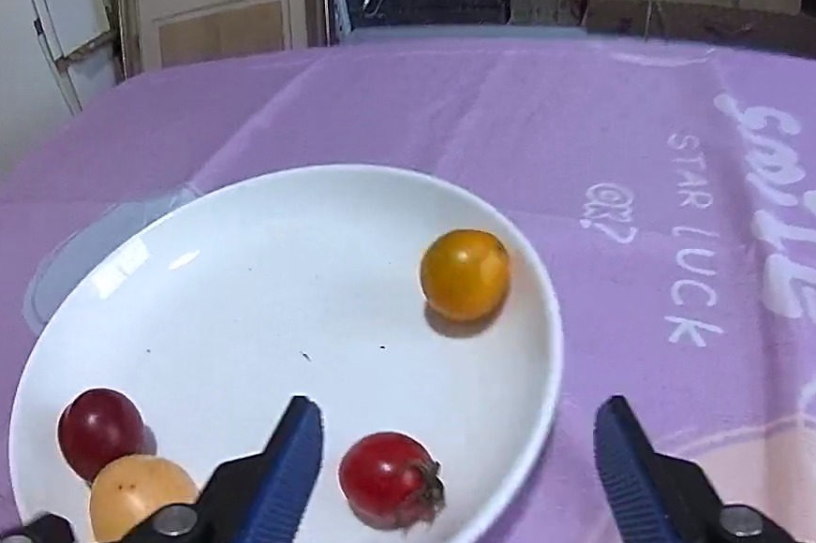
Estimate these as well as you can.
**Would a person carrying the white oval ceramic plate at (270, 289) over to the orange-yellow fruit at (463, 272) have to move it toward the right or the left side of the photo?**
Right.

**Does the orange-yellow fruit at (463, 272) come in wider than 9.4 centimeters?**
No.

